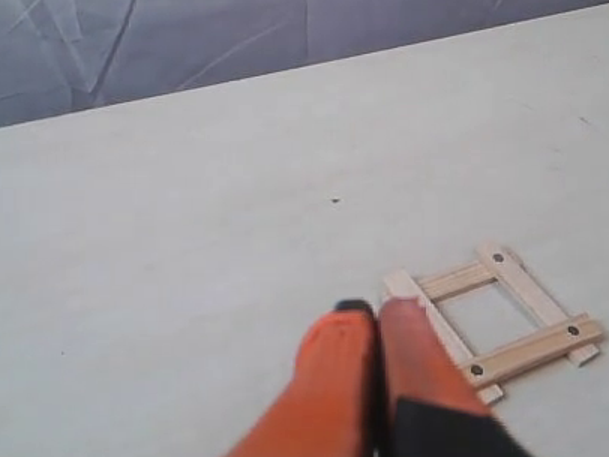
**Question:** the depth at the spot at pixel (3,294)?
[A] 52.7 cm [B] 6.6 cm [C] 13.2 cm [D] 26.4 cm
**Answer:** [A]

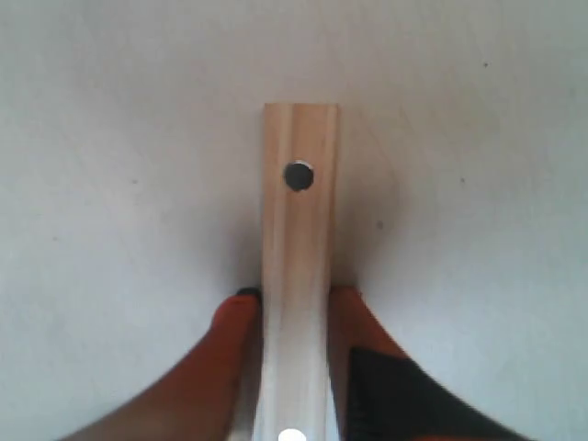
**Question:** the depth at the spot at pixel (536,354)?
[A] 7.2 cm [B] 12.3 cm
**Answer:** [B]

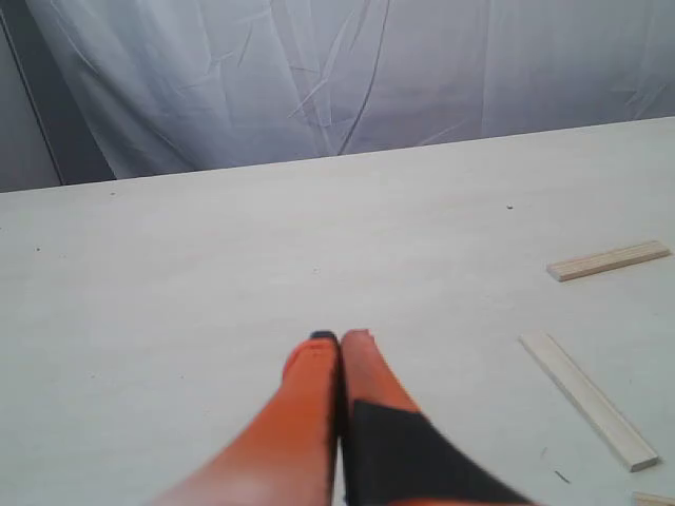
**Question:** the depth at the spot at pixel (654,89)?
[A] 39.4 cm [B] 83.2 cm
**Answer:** [B]

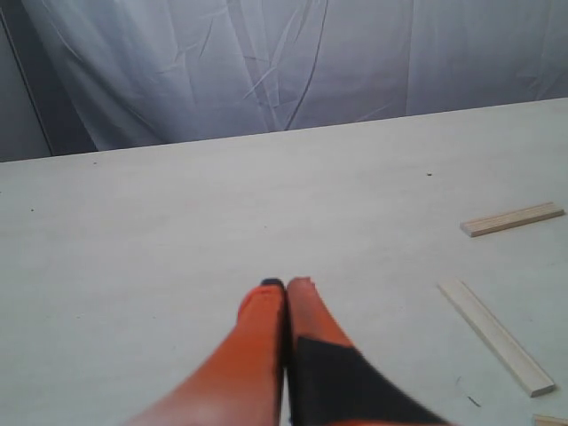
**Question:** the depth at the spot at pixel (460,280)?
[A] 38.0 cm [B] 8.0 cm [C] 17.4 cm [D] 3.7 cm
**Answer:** [A]

